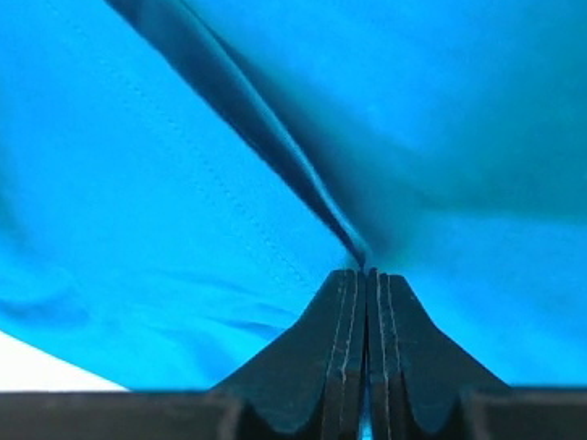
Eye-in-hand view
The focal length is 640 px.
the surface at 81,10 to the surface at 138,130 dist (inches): 1.4
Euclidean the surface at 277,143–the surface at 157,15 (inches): 1.7
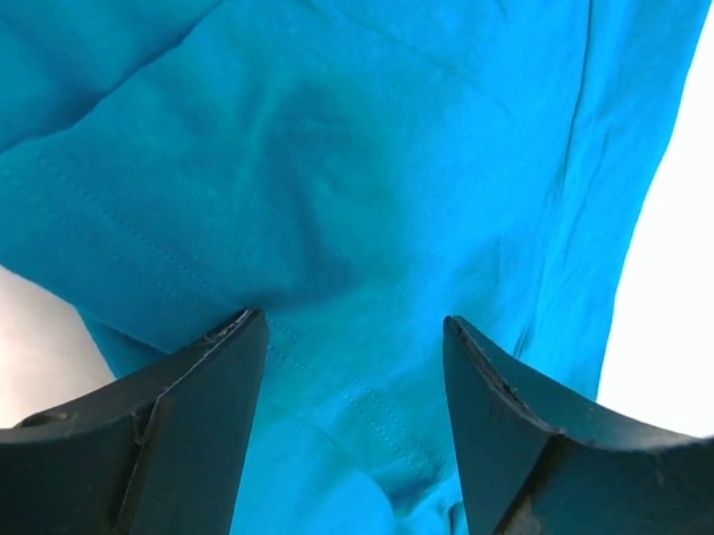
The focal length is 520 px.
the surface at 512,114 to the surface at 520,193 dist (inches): 1.2
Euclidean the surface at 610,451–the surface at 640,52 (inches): 7.9
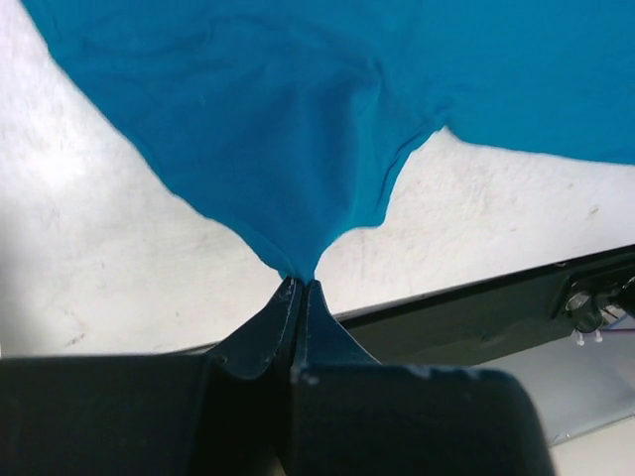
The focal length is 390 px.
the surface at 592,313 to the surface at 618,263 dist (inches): 2.7
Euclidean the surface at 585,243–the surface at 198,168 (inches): 14.9
